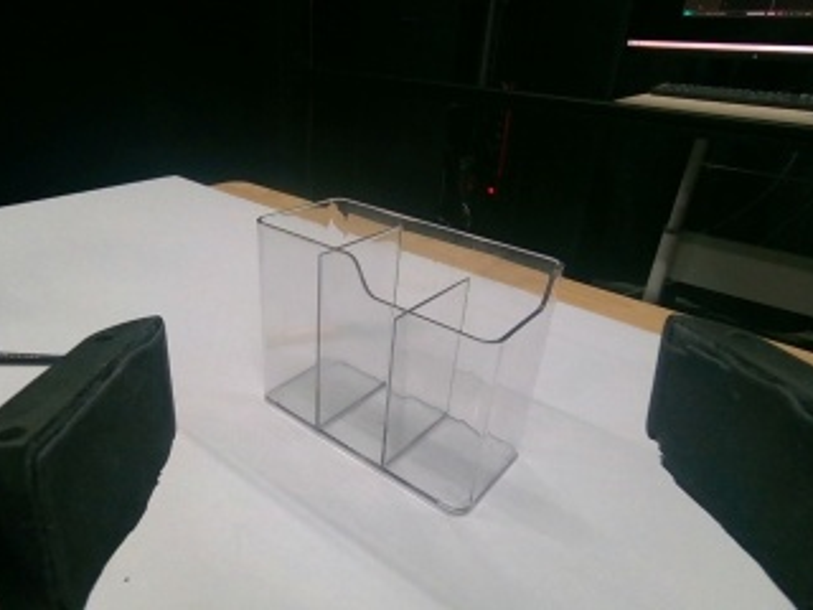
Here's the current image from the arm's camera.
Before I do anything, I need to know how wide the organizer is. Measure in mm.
134
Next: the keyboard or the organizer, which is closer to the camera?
organizer
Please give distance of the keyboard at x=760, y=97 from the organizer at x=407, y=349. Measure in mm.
1359
